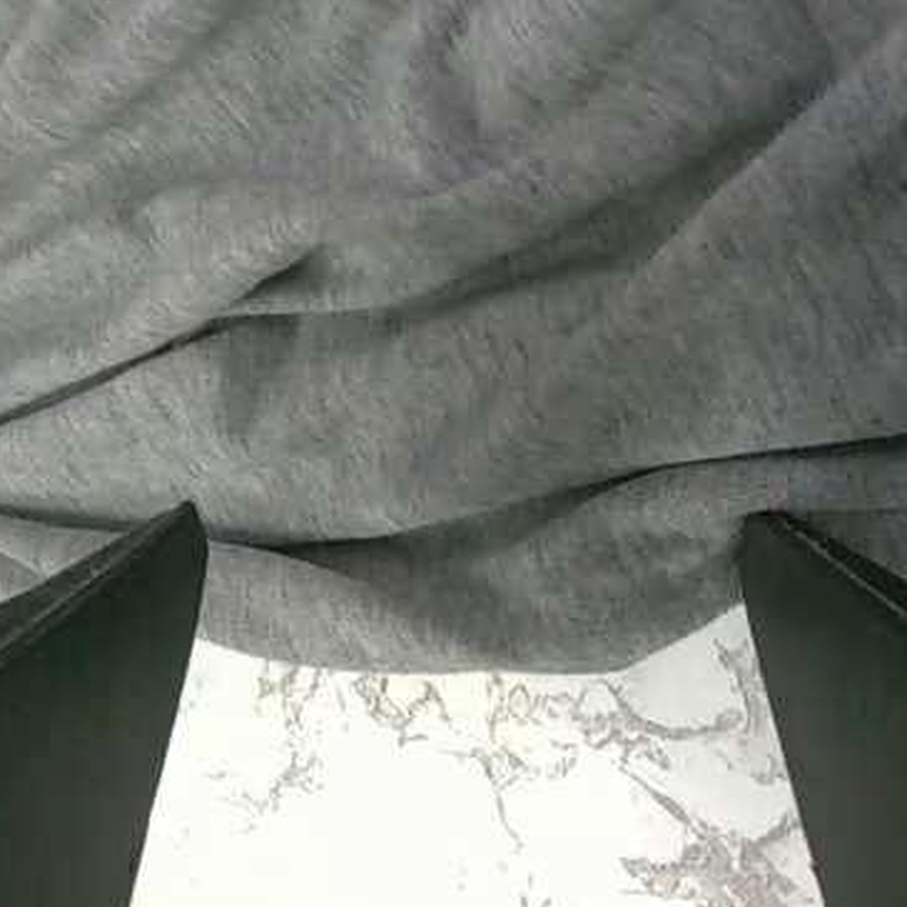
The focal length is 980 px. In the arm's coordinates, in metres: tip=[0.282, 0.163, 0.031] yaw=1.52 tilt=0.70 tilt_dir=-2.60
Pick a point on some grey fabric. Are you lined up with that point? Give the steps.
Grey fabric: pixel (489, 175)
Going straight down, the gripper lands at: (501, 509)
Error right in the image ~ -0.002 m
Error up in the image ~ 0.053 m
Image right, in the arm's axes = (cos(yaw), sin(yaw)) = (cos(1.52), sin(1.52)) = (0.051, 0.999)
Image up, in the arm's axes = (-sin(yaw), cos(yaw)) = (-0.999, 0.051)
Move = error right * image right + error up * image up = -0.002 * (0.051, 0.999) + 0.053 * (-0.999, 0.051) = (-0.053, 0.001) m
Target = tip + move = (0.282, 0.163) + (-0.053, 0.001) = (0.229, 0.164) m
Length of the move = sqrt((-0.053)**2 + 0.001**2) = 0.053 m
Lined up (within 0.02 m)? 0.053 >= 0.02, so no
